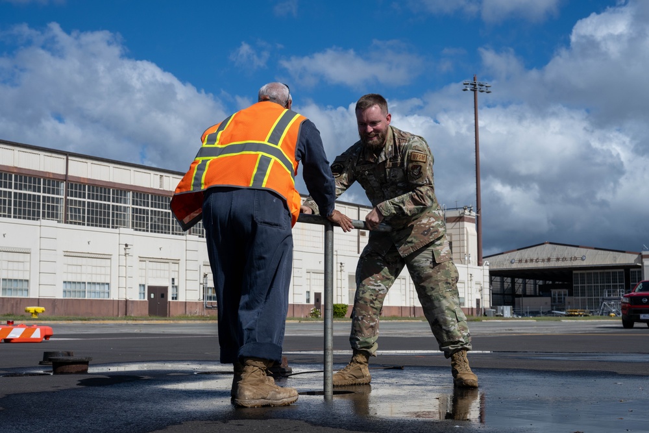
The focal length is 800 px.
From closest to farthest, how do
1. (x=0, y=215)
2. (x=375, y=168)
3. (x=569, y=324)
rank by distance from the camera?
(x=375, y=168), (x=569, y=324), (x=0, y=215)

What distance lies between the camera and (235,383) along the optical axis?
442 centimetres

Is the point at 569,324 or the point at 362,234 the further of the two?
the point at 362,234

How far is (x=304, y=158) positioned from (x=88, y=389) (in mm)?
2058

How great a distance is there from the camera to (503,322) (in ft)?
152

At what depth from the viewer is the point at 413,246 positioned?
5.77 meters

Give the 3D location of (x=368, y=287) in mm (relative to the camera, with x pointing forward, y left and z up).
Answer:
(5906, -324, -529)

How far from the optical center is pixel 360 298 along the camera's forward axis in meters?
5.91

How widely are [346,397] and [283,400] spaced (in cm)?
57

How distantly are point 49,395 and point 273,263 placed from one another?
1616 mm

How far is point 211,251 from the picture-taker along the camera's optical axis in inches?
177

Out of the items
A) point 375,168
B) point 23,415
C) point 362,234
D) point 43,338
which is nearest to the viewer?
point 23,415

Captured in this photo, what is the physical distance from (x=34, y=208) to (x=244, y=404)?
1798 inches

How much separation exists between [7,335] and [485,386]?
422 inches

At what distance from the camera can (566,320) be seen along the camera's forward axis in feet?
163

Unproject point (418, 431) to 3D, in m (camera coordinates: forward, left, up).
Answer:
(3.47, -0.41, -0.93)

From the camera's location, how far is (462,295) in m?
76.8

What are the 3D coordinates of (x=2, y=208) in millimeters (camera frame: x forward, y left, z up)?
(45344, 18321, 443)

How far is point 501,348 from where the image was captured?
12461 mm

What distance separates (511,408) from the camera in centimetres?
427

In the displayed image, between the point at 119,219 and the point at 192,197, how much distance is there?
48.1 metres

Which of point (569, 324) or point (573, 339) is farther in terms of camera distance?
point (569, 324)
